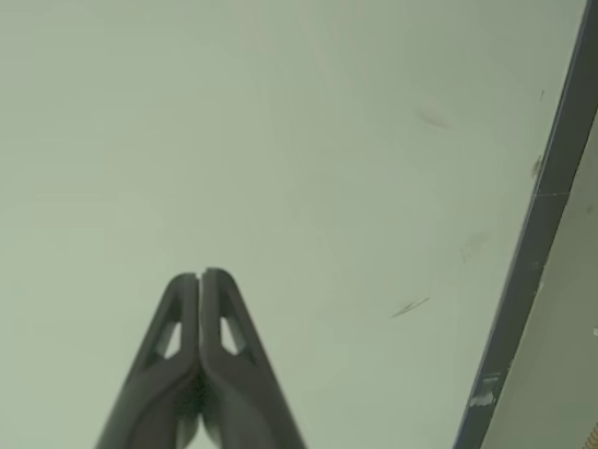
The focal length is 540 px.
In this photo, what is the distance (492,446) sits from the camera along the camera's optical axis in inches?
36.81

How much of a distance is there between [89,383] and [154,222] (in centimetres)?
26.3

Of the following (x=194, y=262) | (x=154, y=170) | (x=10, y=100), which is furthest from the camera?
(x=194, y=262)

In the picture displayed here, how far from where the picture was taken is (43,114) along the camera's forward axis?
48.8cm

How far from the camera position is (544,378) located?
2.628 ft

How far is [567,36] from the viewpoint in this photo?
619mm

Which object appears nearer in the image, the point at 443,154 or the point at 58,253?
the point at 58,253

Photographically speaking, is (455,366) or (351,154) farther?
(455,366)

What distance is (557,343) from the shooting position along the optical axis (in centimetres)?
77.4

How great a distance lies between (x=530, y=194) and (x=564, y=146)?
0.064 meters

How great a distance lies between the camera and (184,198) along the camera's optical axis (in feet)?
1.916

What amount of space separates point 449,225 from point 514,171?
3.51 inches

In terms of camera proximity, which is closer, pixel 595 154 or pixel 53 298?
pixel 53 298

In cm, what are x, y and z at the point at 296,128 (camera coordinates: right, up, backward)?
(-0.3, 9.7, -58.3)

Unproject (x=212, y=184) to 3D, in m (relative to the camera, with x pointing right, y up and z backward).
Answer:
(-0.091, 0.043, -0.586)

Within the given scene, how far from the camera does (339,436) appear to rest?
0.889 m

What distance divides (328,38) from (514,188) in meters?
0.302

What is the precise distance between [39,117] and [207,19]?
0.180 metres

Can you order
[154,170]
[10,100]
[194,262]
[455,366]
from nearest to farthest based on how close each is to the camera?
[10,100], [154,170], [194,262], [455,366]

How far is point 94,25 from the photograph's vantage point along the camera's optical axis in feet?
1.530

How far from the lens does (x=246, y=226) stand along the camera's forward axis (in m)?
0.627

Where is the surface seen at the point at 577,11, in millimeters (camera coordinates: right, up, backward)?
(264, 204, -606)

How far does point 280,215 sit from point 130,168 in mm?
180
